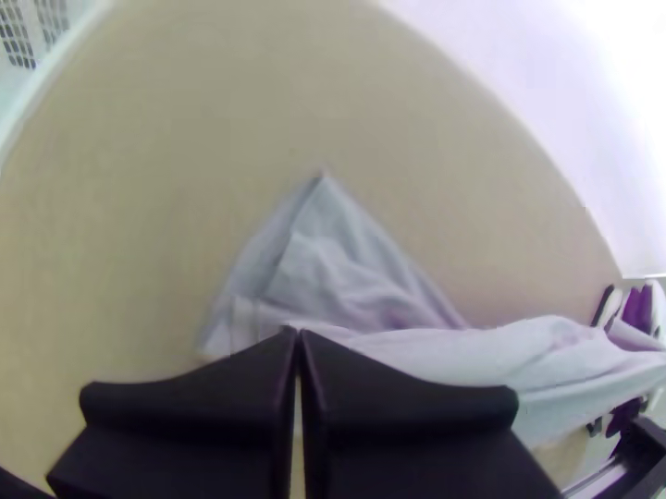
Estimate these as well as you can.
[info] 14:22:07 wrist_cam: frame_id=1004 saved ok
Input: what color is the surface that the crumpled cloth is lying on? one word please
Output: tan
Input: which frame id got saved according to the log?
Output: frame 1004
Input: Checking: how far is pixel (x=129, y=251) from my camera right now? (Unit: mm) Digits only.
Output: 177
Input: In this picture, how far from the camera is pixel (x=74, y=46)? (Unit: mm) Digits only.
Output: 154
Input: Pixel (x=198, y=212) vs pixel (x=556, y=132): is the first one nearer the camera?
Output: yes
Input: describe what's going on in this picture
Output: a dark two-fingered gripper is pointed at a crumpled pale grey and white cloth on a plain tan surface. part of a white object with a grid of holes shows in the top left corner, and the upper right is bright white. some black and purple things, maybe another gripper, are at the right edge next to the cloth.
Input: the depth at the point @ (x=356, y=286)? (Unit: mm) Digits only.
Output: 232
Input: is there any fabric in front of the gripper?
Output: yes, there is
